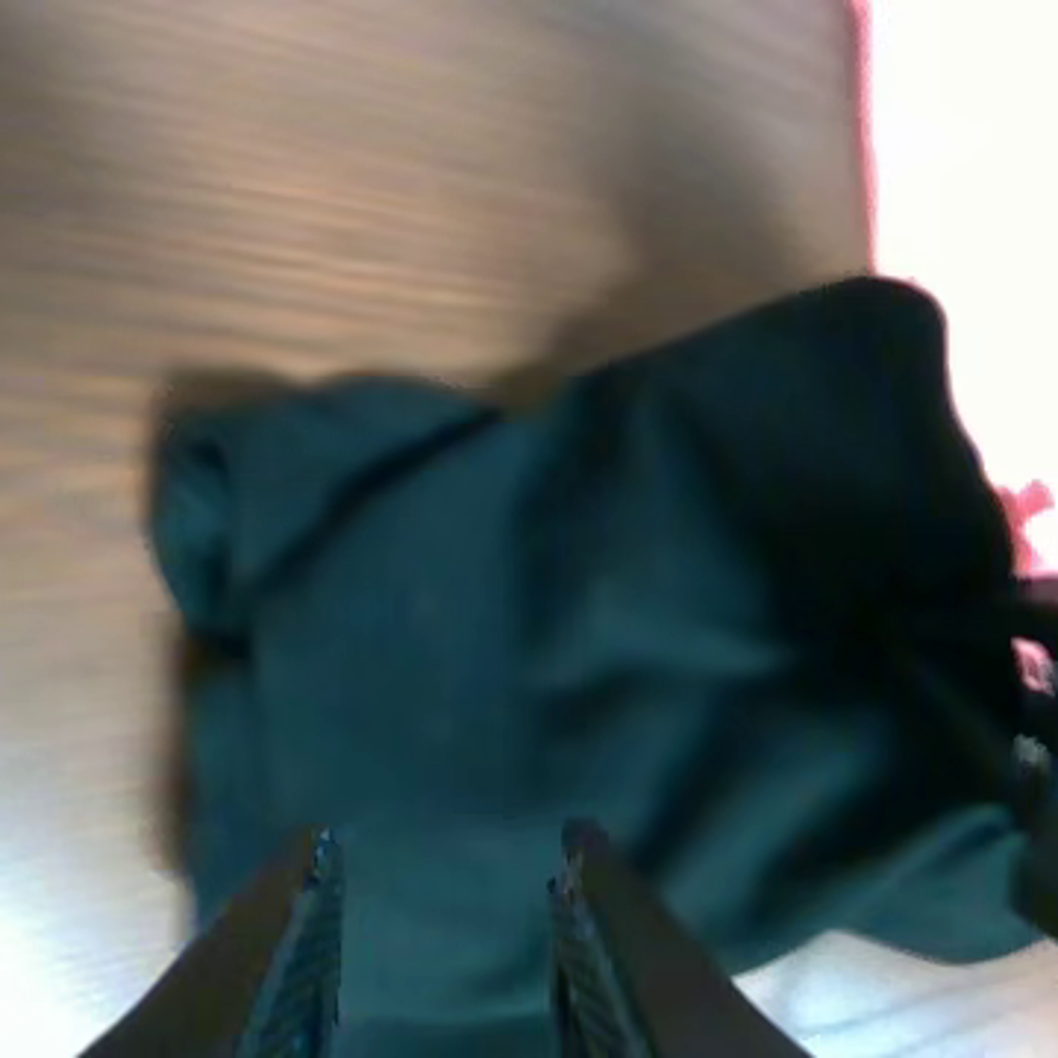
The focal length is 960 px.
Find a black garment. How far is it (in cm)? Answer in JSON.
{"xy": [559, 612], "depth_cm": 30.9}
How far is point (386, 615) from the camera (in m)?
0.29
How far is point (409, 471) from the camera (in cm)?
30.4
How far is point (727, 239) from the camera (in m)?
0.42
